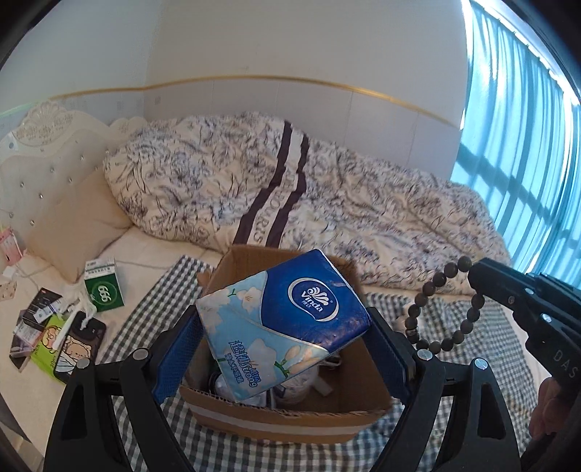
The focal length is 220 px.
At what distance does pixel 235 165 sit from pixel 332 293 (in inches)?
28.02

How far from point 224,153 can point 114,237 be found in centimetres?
46.5

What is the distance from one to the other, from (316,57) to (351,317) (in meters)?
1.282

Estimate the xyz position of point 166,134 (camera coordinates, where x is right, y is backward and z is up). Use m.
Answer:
(-0.418, -0.657, 0.417)

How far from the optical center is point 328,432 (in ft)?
0.566

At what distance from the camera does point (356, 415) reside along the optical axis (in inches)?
6.11

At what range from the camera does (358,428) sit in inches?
6.64

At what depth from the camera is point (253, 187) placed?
708mm

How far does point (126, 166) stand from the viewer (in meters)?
0.556

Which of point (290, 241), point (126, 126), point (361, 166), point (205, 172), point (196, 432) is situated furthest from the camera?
point (126, 126)

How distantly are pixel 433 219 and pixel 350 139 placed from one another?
2.090 ft

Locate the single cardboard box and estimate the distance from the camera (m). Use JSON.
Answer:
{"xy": [291, 421], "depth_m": 0.160}

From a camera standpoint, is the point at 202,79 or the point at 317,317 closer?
the point at 317,317

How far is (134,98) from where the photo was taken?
946 millimetres

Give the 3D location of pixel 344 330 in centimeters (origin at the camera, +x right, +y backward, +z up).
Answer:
(2.5, -8.3, -3.2)

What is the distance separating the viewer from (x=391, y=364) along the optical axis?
0.215ft

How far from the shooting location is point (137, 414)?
0.038 m

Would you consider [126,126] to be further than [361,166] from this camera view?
Yes
